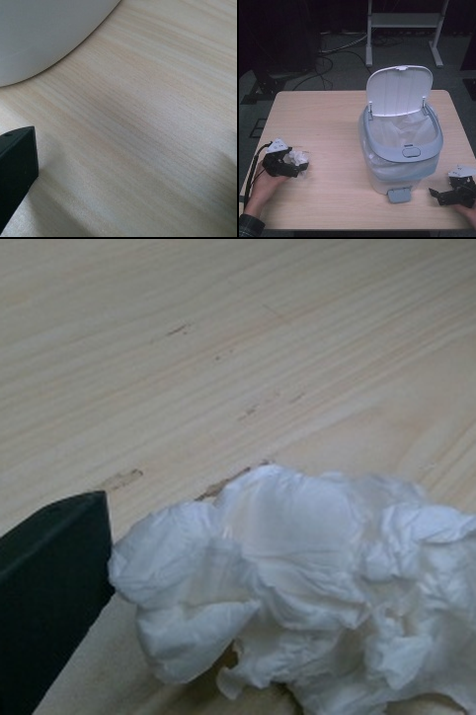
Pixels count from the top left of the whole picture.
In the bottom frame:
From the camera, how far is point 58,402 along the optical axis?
0.175 metres

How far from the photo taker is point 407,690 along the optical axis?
0.100 m

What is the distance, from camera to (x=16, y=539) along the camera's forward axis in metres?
0.068

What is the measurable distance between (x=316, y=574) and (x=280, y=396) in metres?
0.106

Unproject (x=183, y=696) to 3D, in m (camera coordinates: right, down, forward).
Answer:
(-0.014, 0.057, 0.114)

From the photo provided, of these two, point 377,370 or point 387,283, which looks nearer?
point 377,370

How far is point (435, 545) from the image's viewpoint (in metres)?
0.084

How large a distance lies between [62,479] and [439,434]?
0.140 metres

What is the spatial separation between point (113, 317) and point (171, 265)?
0.165 ft

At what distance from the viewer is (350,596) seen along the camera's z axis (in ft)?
0.266

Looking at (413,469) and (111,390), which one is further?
(111,390)

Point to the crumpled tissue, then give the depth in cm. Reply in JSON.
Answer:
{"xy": [324, 591], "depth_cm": 8.2}

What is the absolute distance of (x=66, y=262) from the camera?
0.764 feet

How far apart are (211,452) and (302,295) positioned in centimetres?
10.8

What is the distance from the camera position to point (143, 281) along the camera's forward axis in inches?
8.74

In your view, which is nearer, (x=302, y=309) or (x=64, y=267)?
(x=302, y=309)

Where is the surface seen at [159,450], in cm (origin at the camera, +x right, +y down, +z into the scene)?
(-2.8, -1.0, 16.1)

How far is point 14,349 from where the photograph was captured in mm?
194
